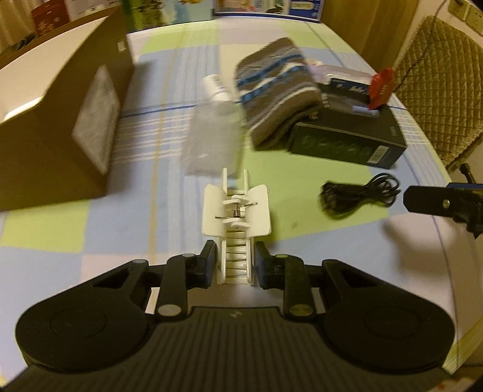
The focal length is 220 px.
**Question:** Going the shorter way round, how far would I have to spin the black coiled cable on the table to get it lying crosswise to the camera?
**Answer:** 12°

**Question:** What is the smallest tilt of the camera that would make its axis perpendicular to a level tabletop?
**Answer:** 28°

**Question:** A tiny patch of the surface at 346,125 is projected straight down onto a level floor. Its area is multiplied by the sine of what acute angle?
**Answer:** 87°

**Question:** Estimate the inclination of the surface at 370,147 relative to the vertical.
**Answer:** 2°

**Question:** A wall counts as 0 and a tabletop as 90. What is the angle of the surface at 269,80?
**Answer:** 46°

